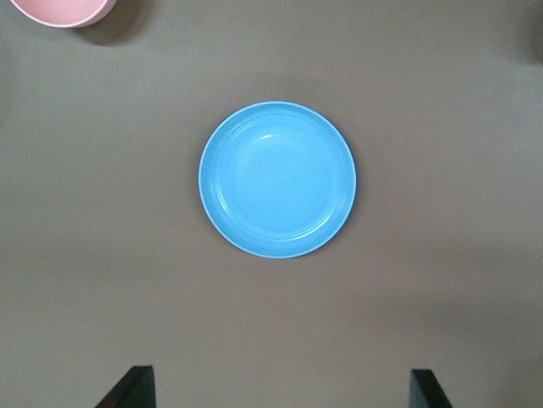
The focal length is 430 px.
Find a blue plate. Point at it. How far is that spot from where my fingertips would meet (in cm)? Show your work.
Where the fingertips would meet: at (286, 379), depth: about 16.4 cm
Blue plate: at (275, 177), depth: about 56.2 cm
Forward = object depth - fingertip depth = 56.2 - 16.4 = 39.8 cm
Right of the fingertips: about -4.0 cm
Down from the fingertips: about -11.6 cm
Distance = sqrt(forward^2 + right^2 + down^2) = sqrt(39.8^2 + (-4.0)^2 + (-11.6)^2) = 41.6 cm
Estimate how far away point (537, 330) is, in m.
0.603
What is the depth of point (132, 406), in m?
0.131
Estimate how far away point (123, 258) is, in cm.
59.6
